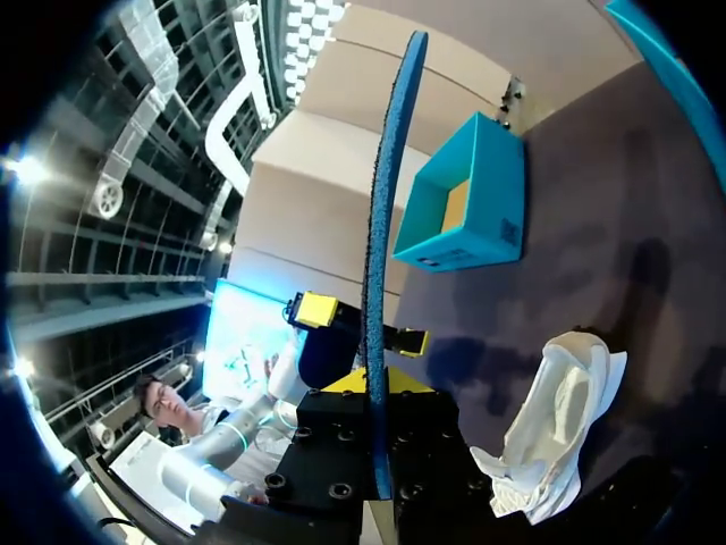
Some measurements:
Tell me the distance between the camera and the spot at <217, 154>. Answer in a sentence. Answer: The camera is 3.45m from the spot at <217, 154>.
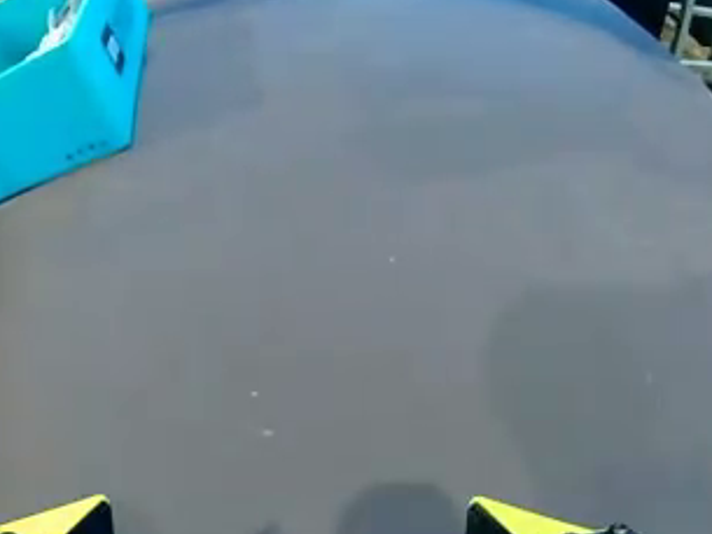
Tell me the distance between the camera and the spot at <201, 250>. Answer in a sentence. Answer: The camera is 0.37m from the spot at <201, 250>.
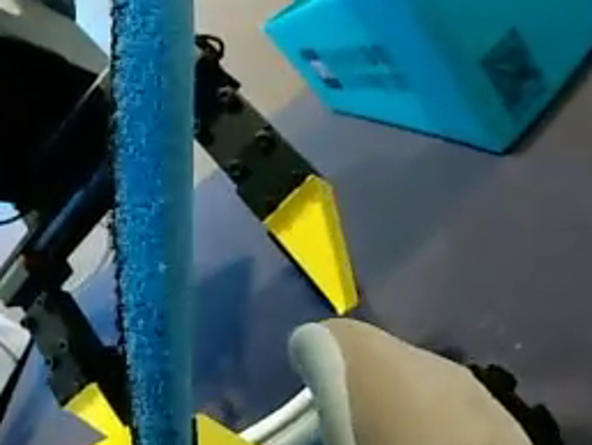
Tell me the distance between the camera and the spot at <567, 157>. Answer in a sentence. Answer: The camera is 0.26m from the spot at <567, 157>.
